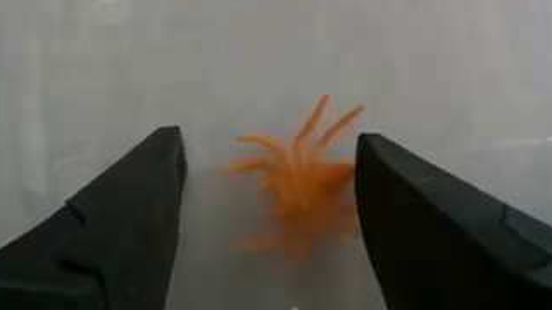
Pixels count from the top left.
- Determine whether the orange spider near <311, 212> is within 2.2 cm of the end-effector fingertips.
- yes
